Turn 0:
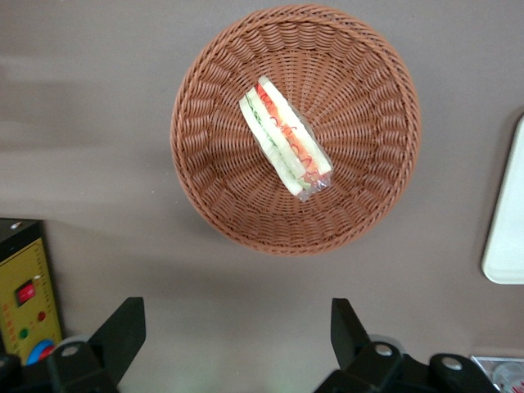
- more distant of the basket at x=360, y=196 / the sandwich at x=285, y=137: basket
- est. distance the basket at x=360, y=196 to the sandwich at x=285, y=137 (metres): 0.155
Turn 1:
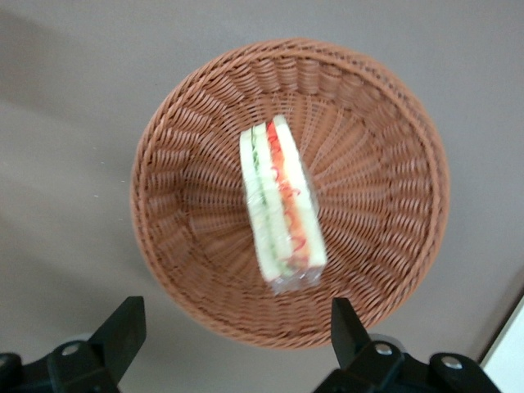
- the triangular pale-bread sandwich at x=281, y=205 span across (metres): 0.052
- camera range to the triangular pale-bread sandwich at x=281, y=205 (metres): 0.242
